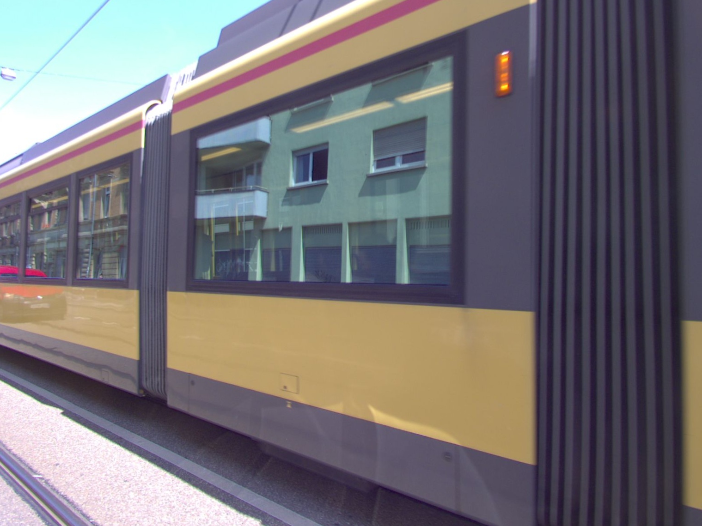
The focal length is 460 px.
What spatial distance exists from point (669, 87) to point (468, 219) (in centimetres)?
108

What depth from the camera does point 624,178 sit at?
1.85 m

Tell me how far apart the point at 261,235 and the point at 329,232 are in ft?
3.01

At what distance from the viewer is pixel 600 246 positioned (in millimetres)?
1903

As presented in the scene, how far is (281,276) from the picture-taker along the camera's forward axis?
294 cm

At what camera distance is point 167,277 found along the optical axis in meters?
3.65

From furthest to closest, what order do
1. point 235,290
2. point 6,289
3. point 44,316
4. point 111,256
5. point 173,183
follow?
point 6,289 → point 44,316 → point 111,256 → point 173,183 → point 235,290

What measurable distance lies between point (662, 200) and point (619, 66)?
0.60 metres

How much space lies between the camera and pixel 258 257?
3.12m

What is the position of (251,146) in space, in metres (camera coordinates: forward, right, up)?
(3.13, -0.70, 0.78)

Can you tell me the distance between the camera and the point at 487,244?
6.94ft

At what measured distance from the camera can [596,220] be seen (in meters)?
1.86

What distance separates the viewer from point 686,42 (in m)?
1.79

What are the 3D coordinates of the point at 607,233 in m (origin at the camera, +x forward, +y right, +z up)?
(1.90, 0.99, 0.11)

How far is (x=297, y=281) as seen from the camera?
2.82 meters

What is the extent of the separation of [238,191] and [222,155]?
0.34 m

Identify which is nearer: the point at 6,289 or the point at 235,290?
the point at 235,290

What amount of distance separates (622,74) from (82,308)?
509 cm

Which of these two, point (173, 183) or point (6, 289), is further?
point (6, 289)

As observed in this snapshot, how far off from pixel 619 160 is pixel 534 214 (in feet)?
8.93

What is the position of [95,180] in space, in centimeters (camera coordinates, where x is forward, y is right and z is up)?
(452, -263, 83)

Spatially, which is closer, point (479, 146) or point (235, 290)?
point (235, 290)

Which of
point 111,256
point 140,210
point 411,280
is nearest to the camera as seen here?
point 411,280
